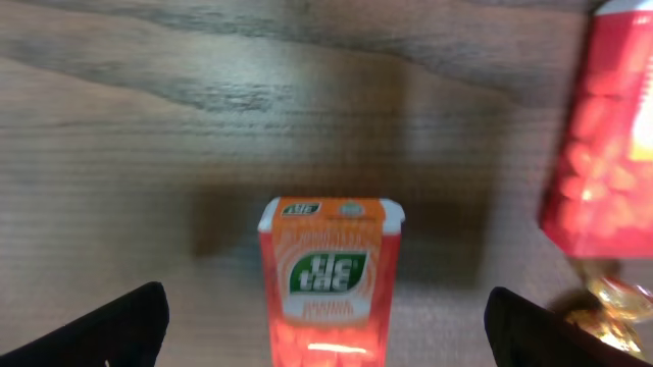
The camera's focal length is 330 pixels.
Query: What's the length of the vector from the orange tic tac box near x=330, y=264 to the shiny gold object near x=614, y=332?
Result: 0.096 m.
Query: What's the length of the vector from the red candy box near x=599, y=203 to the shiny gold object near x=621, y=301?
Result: 0.039 m.
